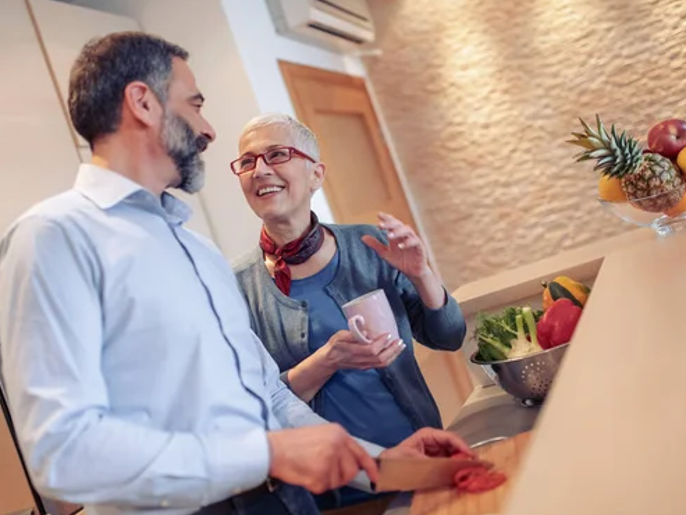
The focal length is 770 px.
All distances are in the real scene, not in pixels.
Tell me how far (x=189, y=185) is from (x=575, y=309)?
2.32ft

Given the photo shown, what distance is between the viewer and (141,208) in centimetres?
96

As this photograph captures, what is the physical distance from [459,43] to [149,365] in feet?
9.98

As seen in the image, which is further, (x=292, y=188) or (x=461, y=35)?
(x=461, y=35)

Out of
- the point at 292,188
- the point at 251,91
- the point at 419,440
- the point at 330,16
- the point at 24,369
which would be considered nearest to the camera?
the point at 24,369

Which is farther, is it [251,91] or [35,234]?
[251,91]

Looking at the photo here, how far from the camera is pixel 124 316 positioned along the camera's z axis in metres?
0.85

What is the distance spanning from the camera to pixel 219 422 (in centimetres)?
88

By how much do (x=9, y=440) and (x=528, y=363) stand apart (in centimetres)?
118

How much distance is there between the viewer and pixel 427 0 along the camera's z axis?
3.60 m

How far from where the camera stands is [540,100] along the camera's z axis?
3.52 metres

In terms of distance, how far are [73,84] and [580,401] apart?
72cm

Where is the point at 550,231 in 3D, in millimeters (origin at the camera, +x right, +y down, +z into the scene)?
(956, -119, 3578)

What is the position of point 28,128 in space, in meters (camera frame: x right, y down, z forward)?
(-0.83, -0.34, 2.01)

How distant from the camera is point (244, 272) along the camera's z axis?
1.54m

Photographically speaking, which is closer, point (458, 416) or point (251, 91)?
point (458, 416)

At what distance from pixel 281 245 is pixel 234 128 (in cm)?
106

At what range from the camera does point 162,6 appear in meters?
2.53

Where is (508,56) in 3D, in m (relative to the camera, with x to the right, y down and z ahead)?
(0.76, -0.92, 3.54)

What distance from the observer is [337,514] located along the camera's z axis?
4.23 feet

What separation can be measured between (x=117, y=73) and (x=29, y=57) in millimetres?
1292

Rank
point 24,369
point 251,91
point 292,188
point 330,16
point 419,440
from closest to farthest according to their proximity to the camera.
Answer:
point 24,369 < point 419,440 < point 292,188 < point 251,91 < point 330,16

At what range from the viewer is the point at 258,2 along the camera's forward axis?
2735 mm
